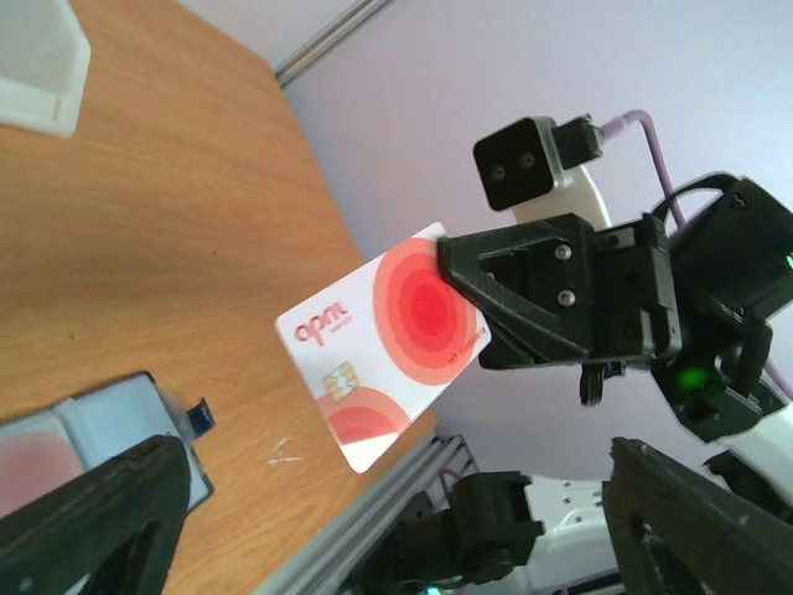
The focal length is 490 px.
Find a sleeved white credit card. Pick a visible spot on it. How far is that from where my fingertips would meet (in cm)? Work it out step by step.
Where the fingertips would meet: pixel (395, 465), depth ≈ 9.5 cm
Sleeved white credit card: pixel (378, 343), depth ≈ 15.8 cm
Forward = object depth - fingertip depth = 15.8 - 9.5 = 6.3 cm
Right of the fingertips ≈ -0.5 cm
Down from the fingertips ≈ -1.8 cm
Distance = √(forward² + right² + down²) = √(6.3² + (-0.5)² + (-1.8)²) = 6.6 cm
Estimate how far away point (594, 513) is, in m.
0.45
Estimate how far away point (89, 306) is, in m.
0.34
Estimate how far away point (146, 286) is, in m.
0.40
